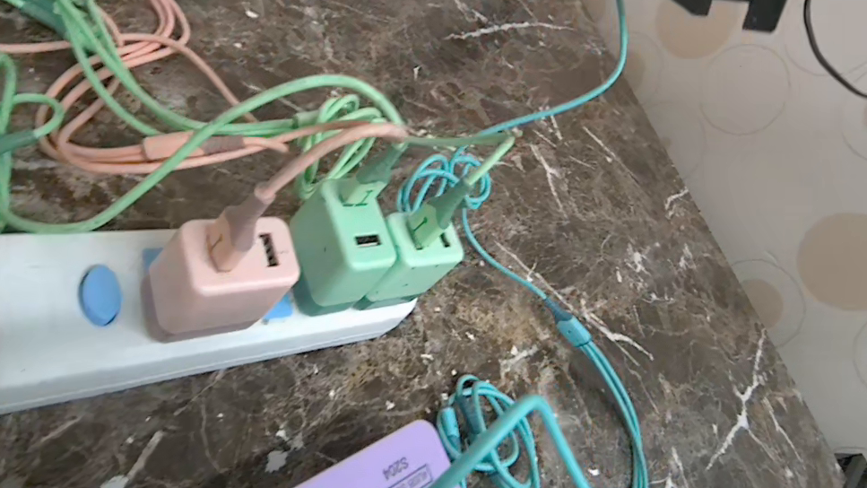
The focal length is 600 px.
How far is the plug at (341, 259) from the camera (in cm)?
23.6
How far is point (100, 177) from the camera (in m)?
0.267
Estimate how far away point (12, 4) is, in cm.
27.0
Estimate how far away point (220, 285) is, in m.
0.195
